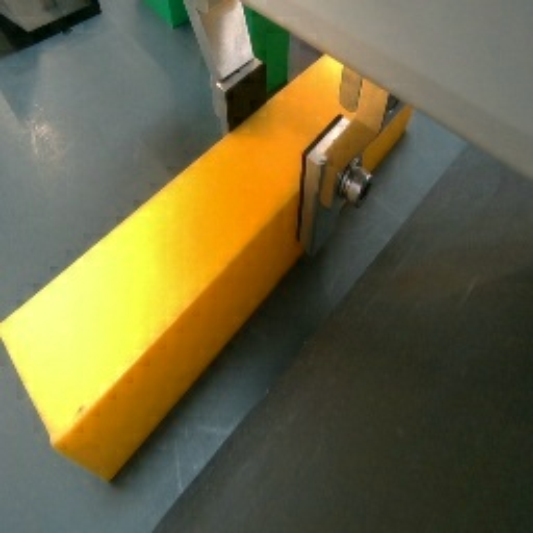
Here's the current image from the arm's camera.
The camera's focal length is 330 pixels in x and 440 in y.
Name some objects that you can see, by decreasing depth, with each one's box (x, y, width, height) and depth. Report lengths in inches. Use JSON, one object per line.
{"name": "black plastic part", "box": [0, 0, 102, 56], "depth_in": 9.8}
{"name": "green block", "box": [246, 8, 43, 84], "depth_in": 7.5}

